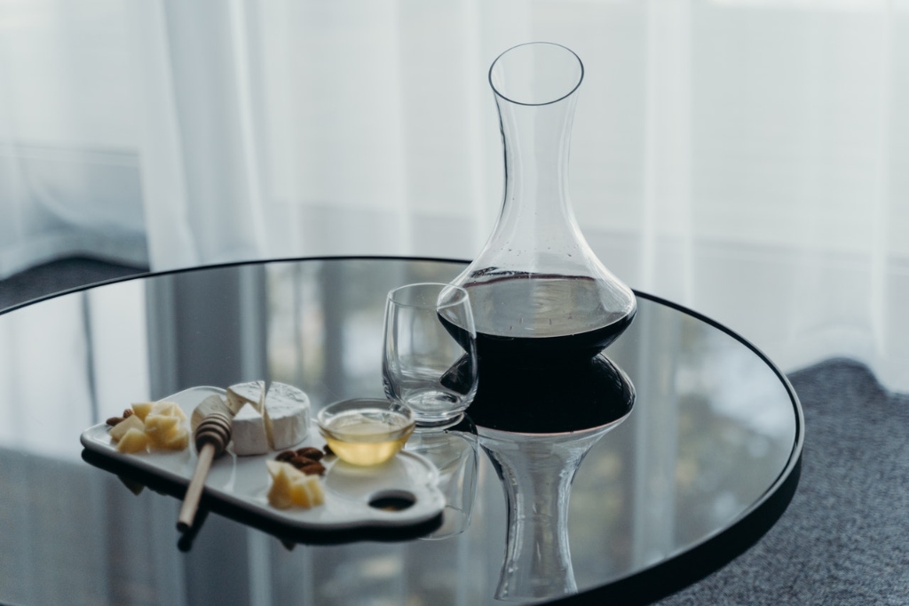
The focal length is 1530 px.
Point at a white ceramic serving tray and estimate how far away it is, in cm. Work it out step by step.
Position in the image: (256, 482)
Opposite edges: (83, 444), (444, 506)
Size in the image = √((444 - 83)² + (506 - 444)²) = 366 px
Real size ≈ 27.9 cm
Depth = focal length · real size / size in the image = 1530 · 27.9 / 366 = 116.6 cm
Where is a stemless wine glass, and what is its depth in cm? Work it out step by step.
Position in the image: (430, 352)
Opposite edges: (423, 283), (437, 425)
Size in the image = √((437 - 423)² + (425 - 283)²) = 143 px
Real size ≈ 11.8 cm
Depth = focal length · real size / size in the image = 1530 · 11.8 / 143 = 126.3 cm
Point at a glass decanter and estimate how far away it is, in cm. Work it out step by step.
Position in the image: (541, 228)
Opposite edges: (533, 43), (546, 365)
Size in the image = √((546 - 533)² + (365 - 43)²) = 322 px
Real size ≈ 29.0 cm
Depth = focal length · real size / size in the image = 1530 · 29.0 / 322 = 137.8 cm
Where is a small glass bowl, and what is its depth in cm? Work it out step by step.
Position in the image: (366, 428)
Opposite edges: (319, 429), (413, 428)
Size in the image = √((413 - 319)² + (429 - 428)²) = 94 px
Real size ≈ 7.4 cm
Depth = focal length · real size / size in the image = 1530 · 7.4 / 94 = 120.4 cm
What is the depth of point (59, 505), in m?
1.185
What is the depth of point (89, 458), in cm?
123.9
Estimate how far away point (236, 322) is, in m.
1.561
